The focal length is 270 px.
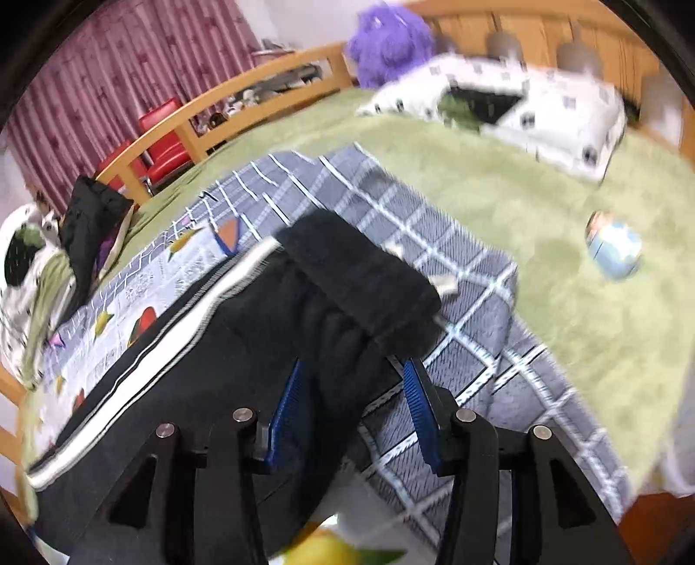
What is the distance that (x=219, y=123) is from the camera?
1.345m

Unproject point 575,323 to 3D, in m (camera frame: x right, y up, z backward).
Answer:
(0.172, -0.021, -0.153)

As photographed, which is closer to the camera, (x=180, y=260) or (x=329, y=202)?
(x=329, y=202)

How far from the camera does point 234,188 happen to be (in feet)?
1.534

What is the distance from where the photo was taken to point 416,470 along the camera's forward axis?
116 mm

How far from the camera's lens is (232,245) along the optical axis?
12.83 inches

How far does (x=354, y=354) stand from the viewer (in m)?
0.142

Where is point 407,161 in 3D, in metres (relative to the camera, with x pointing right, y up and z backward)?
(0.085, 0.210, -0.373)

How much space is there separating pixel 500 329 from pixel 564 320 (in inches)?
2.95

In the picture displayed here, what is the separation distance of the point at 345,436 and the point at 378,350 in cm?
5.1

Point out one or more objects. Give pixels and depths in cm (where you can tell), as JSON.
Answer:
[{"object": "pillow", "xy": [542, 108], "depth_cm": 29.3}, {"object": "small round tin", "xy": [614, 250]}, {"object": "pants", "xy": [182, 373], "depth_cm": 19.4}, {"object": "bunched elastic waistband", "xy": [360, 278], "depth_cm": 16.0}]

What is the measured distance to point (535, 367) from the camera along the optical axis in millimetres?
128

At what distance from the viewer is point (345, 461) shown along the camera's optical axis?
0.131 m

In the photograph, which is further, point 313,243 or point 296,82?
point 296,82

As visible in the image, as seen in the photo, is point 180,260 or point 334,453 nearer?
point 334,453

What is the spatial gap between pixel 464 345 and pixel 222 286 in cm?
20.8

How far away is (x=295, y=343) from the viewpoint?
16.2 cm

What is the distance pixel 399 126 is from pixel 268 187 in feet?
1.036
